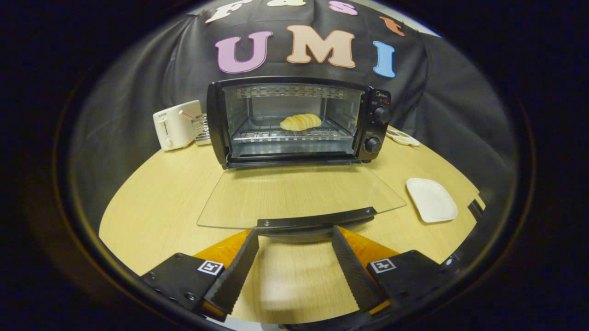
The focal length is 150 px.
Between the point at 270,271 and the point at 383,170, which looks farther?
the point at 383,170

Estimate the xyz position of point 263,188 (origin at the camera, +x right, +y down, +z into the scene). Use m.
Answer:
(-0.057, 0.033, 0.251)

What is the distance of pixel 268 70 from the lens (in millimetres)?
539

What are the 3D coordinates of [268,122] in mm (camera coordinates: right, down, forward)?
(-85, -165, 415)

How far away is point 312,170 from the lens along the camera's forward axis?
30.0 cm

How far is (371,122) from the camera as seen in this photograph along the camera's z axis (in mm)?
257

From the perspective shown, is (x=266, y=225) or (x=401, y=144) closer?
(x=266, y=225)

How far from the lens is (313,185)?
0.868ft

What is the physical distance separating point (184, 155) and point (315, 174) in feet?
1.209

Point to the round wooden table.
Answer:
[152,202]

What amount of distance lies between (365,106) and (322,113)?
9.07 inches

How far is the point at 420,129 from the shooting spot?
783 mm

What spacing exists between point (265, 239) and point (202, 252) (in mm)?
98

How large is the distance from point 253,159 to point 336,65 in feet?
2.262

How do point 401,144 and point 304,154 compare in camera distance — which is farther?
point 401,144

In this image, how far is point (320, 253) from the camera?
15.6cm

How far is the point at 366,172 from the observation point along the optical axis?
1.015ft

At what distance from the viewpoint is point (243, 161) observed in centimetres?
26.6
